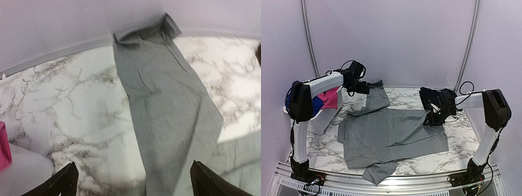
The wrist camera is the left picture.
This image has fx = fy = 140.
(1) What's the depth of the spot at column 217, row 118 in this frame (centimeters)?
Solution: Approx. 23.7 cm
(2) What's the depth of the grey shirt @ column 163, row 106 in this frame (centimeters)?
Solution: Approx. 24.4 cm
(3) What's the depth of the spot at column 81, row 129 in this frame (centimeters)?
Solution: Approx. 23.2 cm
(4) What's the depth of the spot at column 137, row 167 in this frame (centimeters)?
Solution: Approx. 21.5 cm
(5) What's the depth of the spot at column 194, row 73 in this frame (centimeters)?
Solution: Approx. 26.3 cm
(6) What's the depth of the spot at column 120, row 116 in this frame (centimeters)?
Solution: Approx. 23.9 cm
